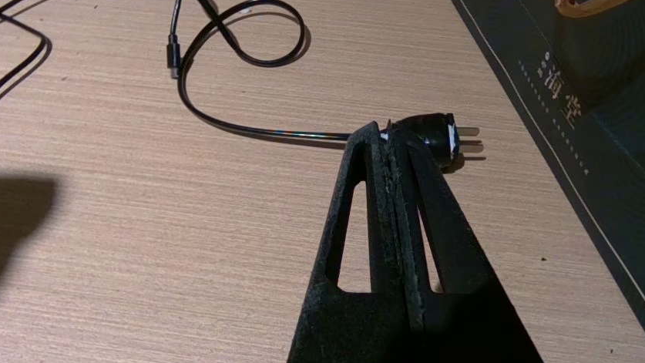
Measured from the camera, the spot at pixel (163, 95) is 35 centimetres away.
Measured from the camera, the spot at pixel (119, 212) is 29 centimetres away.
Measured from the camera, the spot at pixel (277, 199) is 30 centimetres away.
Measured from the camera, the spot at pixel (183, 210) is 29 centimetres away.
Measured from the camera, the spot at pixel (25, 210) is 29 centimetres away.
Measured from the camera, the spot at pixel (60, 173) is 31 centimetres away.
